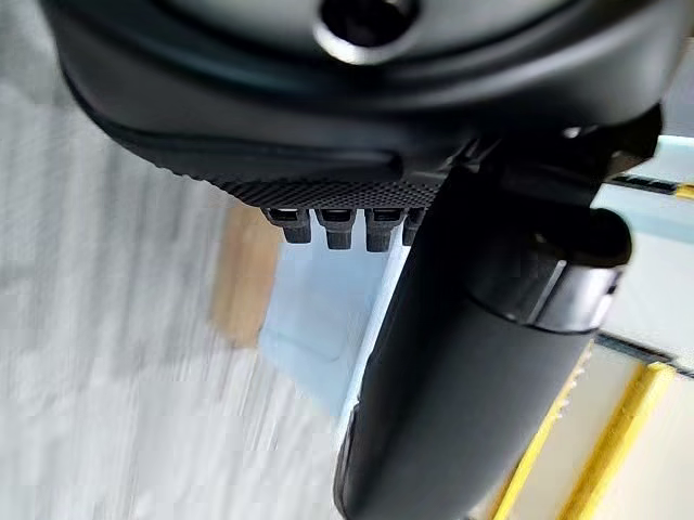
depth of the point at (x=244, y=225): 77.4cm
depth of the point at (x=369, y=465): 9.2cm
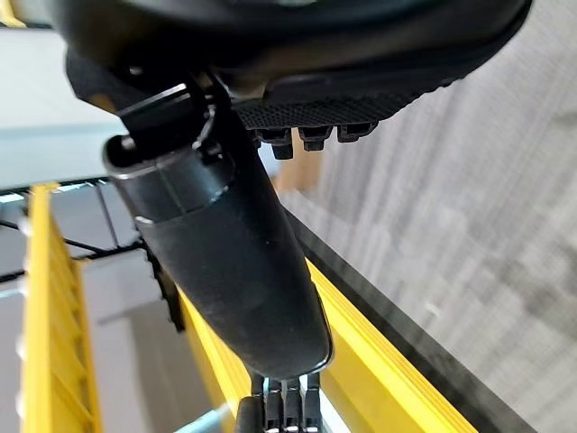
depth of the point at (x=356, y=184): 92.1cm
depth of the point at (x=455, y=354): 73.3cm
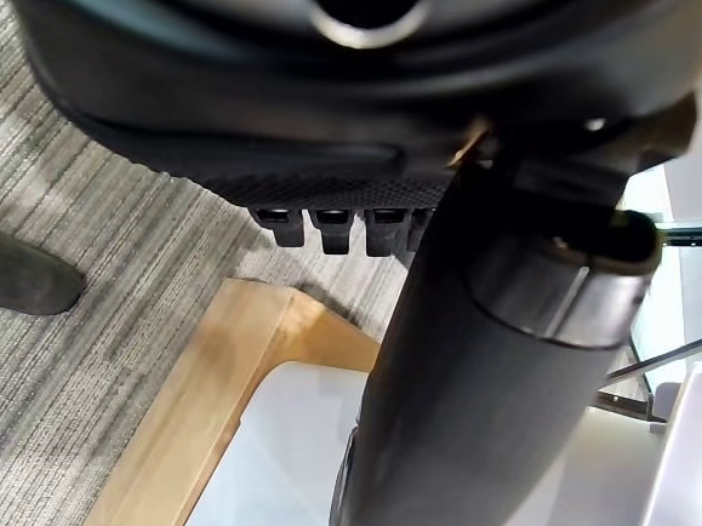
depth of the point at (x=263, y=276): 54.0cm
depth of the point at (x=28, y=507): 41.0cm
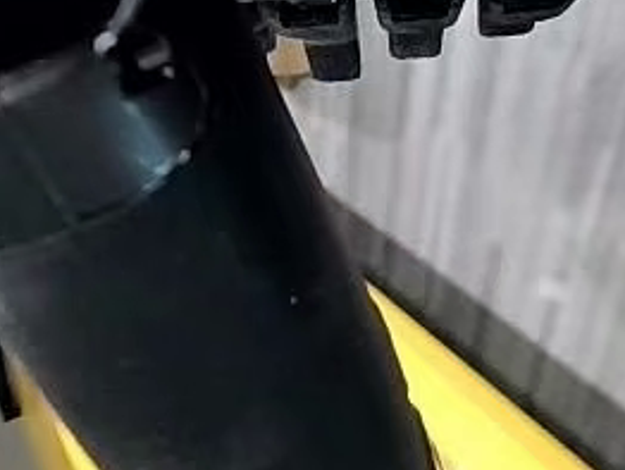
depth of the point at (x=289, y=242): 7.7cm
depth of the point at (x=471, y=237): 102.6cm
